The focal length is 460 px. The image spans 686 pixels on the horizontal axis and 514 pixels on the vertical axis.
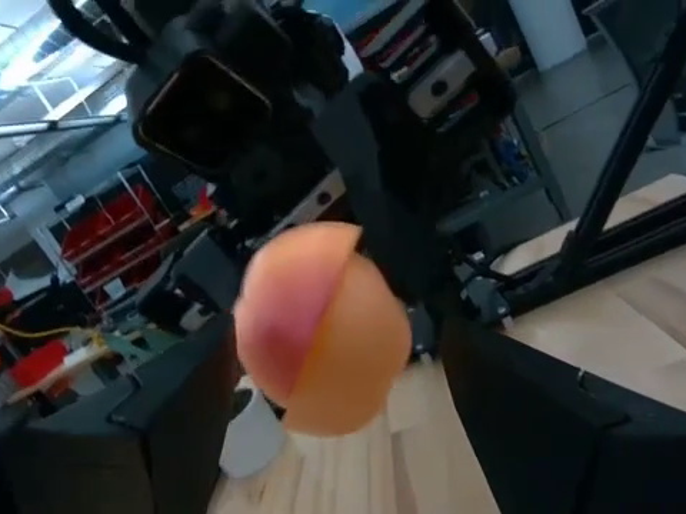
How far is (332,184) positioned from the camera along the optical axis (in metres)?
0.189

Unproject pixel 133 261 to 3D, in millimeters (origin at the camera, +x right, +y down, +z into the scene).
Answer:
(-2188, 52, 4647)

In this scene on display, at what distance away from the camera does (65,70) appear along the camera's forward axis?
4174 mm

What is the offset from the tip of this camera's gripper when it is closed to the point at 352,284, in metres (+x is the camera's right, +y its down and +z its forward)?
(0.002, -0.013, 0.006)

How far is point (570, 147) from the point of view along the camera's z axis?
3.260m

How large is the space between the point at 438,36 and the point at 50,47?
4.680 m

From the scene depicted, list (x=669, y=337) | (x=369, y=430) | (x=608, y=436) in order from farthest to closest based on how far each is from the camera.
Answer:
(x=369, y=430) → (x=669, y=337) → (x=608, y=436)

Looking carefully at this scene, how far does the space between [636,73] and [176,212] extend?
4.038 metres

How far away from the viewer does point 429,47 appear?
6.69 inches

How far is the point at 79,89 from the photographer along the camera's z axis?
13.958 feet

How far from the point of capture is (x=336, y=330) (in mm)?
113

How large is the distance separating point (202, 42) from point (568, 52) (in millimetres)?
5092

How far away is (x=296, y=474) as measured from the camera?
521mm

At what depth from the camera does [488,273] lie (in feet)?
2.102

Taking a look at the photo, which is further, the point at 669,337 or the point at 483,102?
the point at 669,337

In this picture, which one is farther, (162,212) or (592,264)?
(162,212)

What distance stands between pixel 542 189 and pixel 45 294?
3.074 meters

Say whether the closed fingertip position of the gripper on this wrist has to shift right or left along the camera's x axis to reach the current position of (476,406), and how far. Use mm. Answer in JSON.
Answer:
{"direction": "right", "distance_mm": 26}

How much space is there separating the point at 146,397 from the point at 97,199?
5242mm

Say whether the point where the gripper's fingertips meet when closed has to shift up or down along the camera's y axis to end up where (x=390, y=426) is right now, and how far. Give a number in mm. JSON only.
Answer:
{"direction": "down", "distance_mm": 168}

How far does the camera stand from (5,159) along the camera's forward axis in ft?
14.406

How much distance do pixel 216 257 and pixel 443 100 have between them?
4.17 inches

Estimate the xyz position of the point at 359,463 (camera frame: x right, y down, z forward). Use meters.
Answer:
(0.016, 0.218, 0.489)

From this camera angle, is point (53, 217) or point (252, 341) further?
point (53, 217)

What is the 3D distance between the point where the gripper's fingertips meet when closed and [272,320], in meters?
0.019

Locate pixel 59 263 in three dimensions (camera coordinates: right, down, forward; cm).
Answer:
(-295.9, 6.7, 455.7)

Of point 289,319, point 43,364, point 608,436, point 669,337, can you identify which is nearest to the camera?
point 608,436
